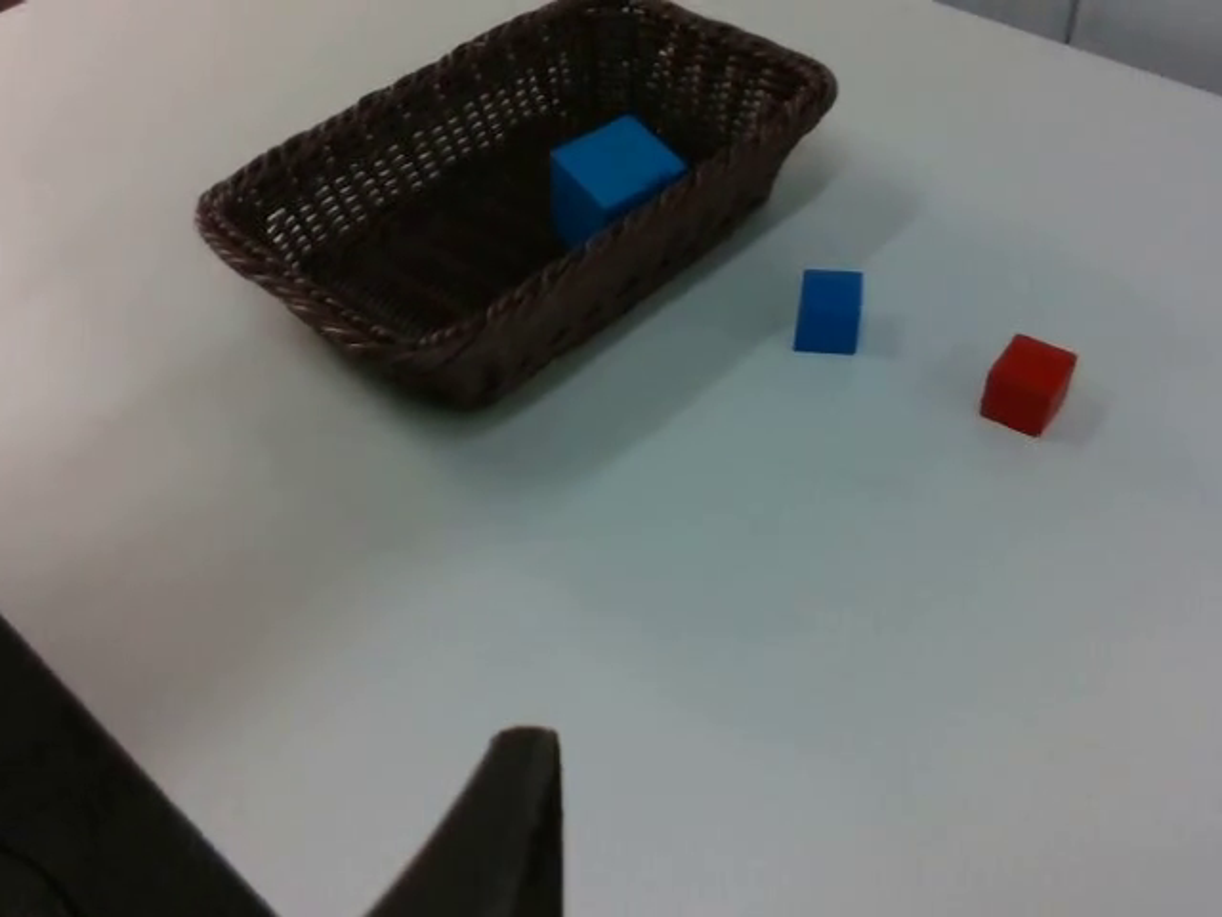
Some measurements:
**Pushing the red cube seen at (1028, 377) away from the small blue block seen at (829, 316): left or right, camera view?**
right

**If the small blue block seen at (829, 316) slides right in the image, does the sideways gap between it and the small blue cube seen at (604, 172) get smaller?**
no

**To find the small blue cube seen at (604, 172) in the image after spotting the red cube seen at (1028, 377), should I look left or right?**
left

